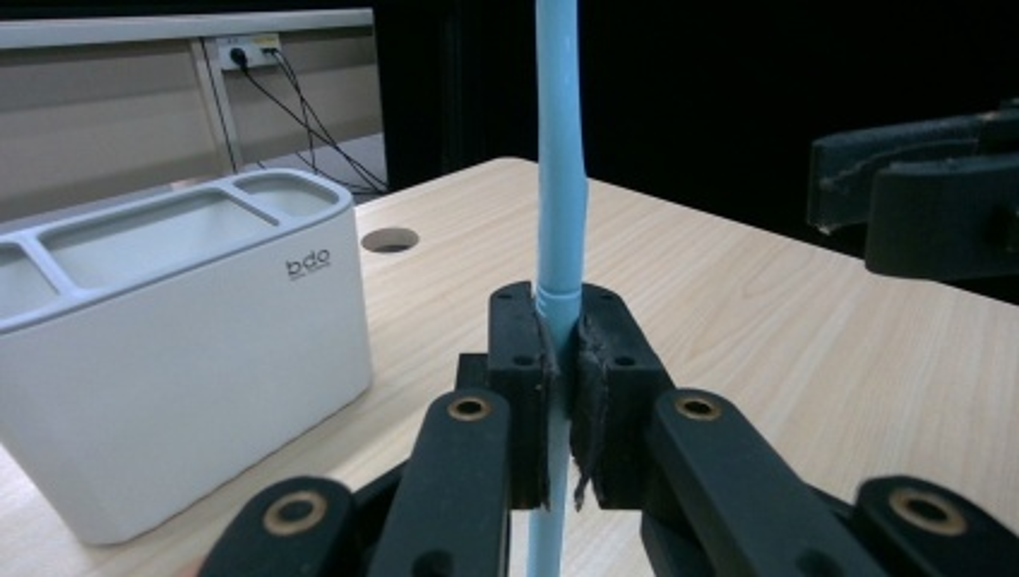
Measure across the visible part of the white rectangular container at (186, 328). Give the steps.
True size ≈ 13.3 cm
Edges: (147, 199), (216, 486)
Size in the image = sqrt((216 - 147)^2 + (486 - 199)^2) = 295 px
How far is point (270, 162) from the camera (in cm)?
158.4
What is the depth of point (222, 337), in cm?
20.5
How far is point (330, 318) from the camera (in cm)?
24.4
